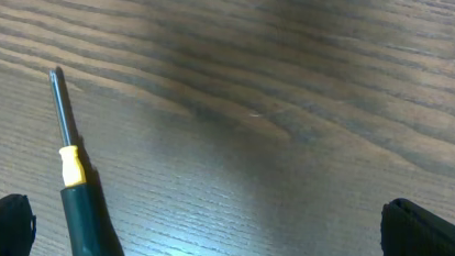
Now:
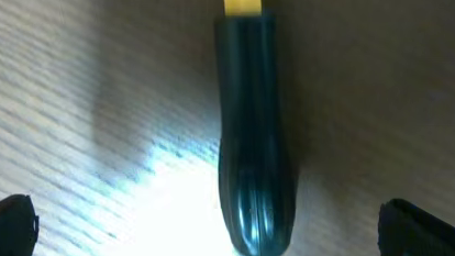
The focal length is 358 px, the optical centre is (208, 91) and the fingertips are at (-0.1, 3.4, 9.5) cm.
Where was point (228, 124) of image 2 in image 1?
[76, 243]
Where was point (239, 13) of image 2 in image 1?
[72, 184]
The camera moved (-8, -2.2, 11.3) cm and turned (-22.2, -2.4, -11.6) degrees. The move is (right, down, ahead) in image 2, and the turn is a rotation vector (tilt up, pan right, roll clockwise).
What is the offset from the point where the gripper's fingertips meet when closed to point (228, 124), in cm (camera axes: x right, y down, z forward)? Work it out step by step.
Match in image 1: (76, 243)
Lens distortion: small
Without the rotation = (76, 243) rotated by (22.2, 2.4, 11.6) degrees = (89, 71)
Disparity in x = 89 - 228 = -139 px
Pixels from centre = 89 - 208 = -119 px
Depth = (focal length · move right - pixels from centre · move ahead) / disparity = (358 · (-8) - (-119) · 11.3) / (-139) = (-2864 - (-1344.7)) / (-139) = -1519.3 / (-139) = 10.9 cm
Right of the camera = (x - centre x) · depth / focal length = (228 - 208) · 10.9 / 358 = 0.6 cm
Down from the camera = (y - centre y) · depth / focal length = (124 - 91) · 10.9 / 358 = 1.0 cm
Offset = (right, down, depth) - fingertips = (0.6, 1.0, 10.9) - (-0.1, 3.4, 9.5) = (0.7, -2.4, 1.4) cm
If I closed now, would that point be between the fingertips? no
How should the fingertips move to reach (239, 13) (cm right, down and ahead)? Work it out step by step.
Match in image 1: (72, 184)
Lens distortion: small
Without the rotation = (72, 184) rotated by (22.2, 2.4, 11.6) degrees = (89, 17)
Disparity in x = 89 - 239 = -150 px
Pixels from centre = 89 - 208 = -119 px
Depth = (focal length · move right - pixels from centre · move ahead) / disparity = (358 · (-8) - (-119) · 11.3) / (-150) = (-2864 - (-1344.7)) / (-150) = -1519.3 / (-150) = 10.1 cm
Right of the camera = (x - centre x) · depth / focal length = (239 - 208) · 10.1 / 358 = 0.9 cm
Down from the camera = (y - centre y) · depth / focal length = (13 - 91) · 10.1 / 358 = -2.2 cm
Offset = (right, down, depth) - fingertips = (0.9, -2.2, 10.1) - (-0.1, 3.4, 9.5) = (1.0, -5.6, 0.6) cm
If I closed now, would that point be between the fingertips? no
